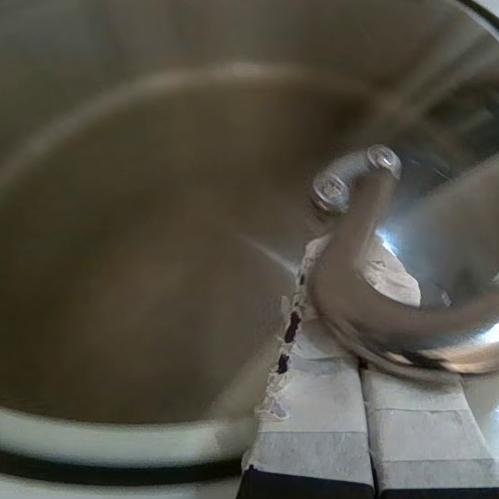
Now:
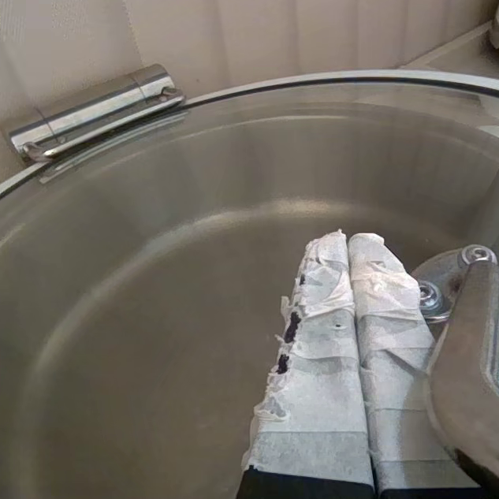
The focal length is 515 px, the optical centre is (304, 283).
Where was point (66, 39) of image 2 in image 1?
out of view
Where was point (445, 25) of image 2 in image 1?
out of view
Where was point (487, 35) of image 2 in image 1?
out of view
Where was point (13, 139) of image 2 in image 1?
out of view
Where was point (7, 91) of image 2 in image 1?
out of view
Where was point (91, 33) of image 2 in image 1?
out of view
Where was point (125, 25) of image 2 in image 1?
out of view
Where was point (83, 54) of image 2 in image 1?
out of view
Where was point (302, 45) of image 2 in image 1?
out of view
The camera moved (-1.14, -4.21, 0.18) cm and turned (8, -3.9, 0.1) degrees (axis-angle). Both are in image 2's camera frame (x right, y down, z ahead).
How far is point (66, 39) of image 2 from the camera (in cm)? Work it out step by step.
Match in image 1: out of view, so can't triangulate
Depth by eye ≈ 32.4 cm
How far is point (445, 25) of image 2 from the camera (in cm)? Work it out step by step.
Match in image 1: out of view, so can't triangulate
Depth by eye ≈ 56.7 cm
